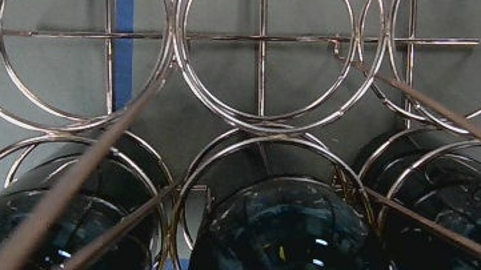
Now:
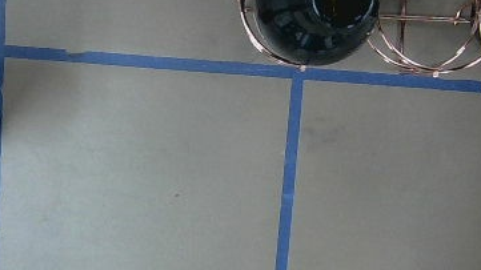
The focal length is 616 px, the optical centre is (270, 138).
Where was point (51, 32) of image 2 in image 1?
out of view
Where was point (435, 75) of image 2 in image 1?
hidden
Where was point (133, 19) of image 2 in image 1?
out of view
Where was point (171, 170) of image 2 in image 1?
out of view
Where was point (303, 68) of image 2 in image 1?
hidden
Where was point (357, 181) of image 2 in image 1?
out of view
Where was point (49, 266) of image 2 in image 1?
out of view
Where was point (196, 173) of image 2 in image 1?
out of view
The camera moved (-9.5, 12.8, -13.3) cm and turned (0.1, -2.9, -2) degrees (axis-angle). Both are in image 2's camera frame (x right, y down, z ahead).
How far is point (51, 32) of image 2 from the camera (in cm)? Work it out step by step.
Match in image 1: out of view, so can't triangulate
Depth ≈ 49.8 cm
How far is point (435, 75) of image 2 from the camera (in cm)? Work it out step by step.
Match in image 1: hidden, so can't triangulate
Depth ≈ 50.5 cm
